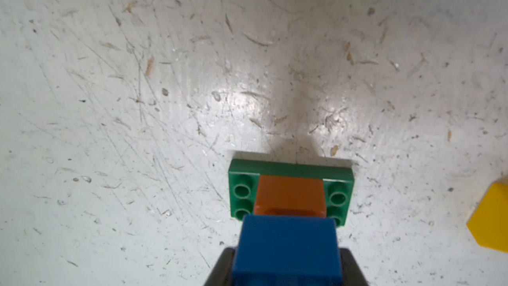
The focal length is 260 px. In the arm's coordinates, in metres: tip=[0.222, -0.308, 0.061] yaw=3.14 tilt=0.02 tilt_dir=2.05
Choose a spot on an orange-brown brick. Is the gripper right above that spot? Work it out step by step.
Orange-brown brick: at (290, 200)
Where the gripper would land: (286, 262)
Error right in the picture: about 0.002 m
Error up in the picture: about 0.002 m
Picture right, in the arm's axes = (cos(yaw), sin(yaw)) = (cos(3.14), sin(3.14)) = (-1.000, 0.002)
Picture up, in the arm's axes = (-sin(yaw), cos(yaw)) = (-0.002, -1.000)
Move = error right * picture right + error up * picture up = 0.002 * (-1.000, 0.002) + 0.002 * (-0.002, -1.000) = (-0.002, -0.002) m
Goal = tip + move = (0.222, -0.308) + (-0.002, -0.002) = (0.220, -0.310) m
Distance to move = sqrt((-0.002)^2 + (-0.002)^2) = 0.003 m
Lined up (within 0.02 m)? 0.003 < 0.02, so yes
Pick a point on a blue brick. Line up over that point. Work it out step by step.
Blue brick: at (288, 245)
Where the gripper would land: (286, 262)
Error right in the picture: about 0.001 m
Error up in the picture: about 0.017 m
Picture right, in the arm's axes = (cos(yaw), sin(yaw)) = (cos(3.14), sin(3.14)) = (-1.000, 0.002)
Picture up, in the arm's axes = (-sin(yaw), cos(yaw)) = (-0.002, -1.000)
Move = error right * picture right + error up * picture up = 0.001 * (-1.000, 0.002) + 0.017 * (-0.002, -1.000) = (-0.001, -0.017) m
Goal = tip + move = (0.222, -0.308) + (-0.001, -0.017) = (0.221, -0.325) m
Distance to move = sqrt((-0.001)^2 + (-0.017)^2) = 0.017 m
Lined up before the move (within 0.02 m)? 0.017 < 0.02, so yes
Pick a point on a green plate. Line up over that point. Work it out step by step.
Green plate: at (241, 192)
Where the gripper would land: (286, 262)
Error right in the picture: about -0.023 m
Error up in the picture: about -0.008 m (as if seen from straight overhead; perspective puts the point's pixel above the landing spot)
Picture right, in the arm's axes = (cos(yaw), sin(yaw)) = (cos(3.14), sin(3.14)) = (-1.000, 0.002)
Picture up, in the arm's axes = (-sin(yaw), cos(yaw)) = (-0.002, -1.000)
Move = error right * picture right + error up * picture up = -0.023 * (-1.000, 0.002) + (-0.008) * (-0.002, -1.000) = (0.023, 0.008) m
Goal = tip + move = (0.222, -0.308) + (0.023, 0.008) = (0.245, -0.300) m
Distance to move = sqrt(0.023^2 + 0.008^2) = 0.024 m
Lined up before the move (within 0.02 m)? 0.024 >= 0.02, so no
